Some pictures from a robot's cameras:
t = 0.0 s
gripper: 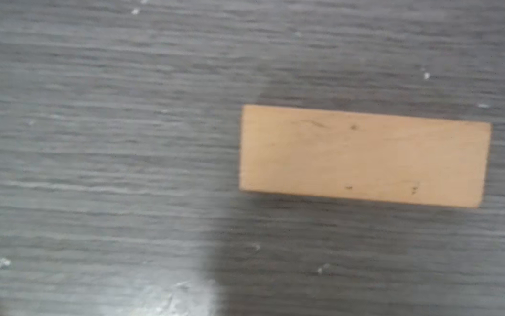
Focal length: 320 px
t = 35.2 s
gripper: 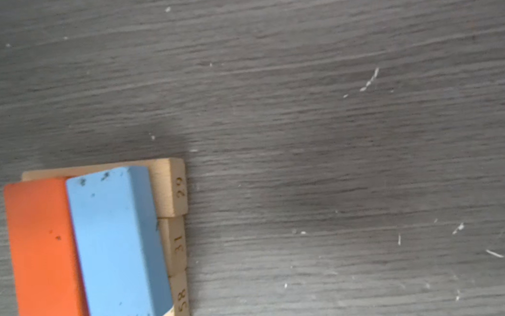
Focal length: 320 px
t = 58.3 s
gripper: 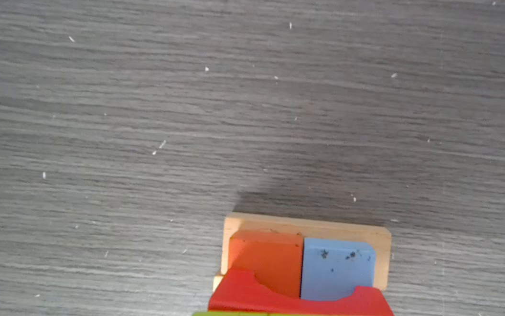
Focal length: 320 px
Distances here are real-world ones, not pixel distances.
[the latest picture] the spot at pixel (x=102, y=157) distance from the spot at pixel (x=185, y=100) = 48 mm.
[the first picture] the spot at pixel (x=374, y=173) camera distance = 90 mm.
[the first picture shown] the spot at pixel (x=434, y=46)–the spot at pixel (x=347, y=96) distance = 31 mm.
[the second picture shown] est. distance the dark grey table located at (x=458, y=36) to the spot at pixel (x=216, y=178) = 122 mm.
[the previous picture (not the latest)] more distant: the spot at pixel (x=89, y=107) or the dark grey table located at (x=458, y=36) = The spot at pixel (x=89, y=107).
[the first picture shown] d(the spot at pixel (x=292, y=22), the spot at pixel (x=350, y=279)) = 83 mm.
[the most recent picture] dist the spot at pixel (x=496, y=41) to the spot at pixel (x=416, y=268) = 105 mm.
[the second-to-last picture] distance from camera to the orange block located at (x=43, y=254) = 152 mm.
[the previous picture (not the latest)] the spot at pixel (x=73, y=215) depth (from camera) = 147 mm.
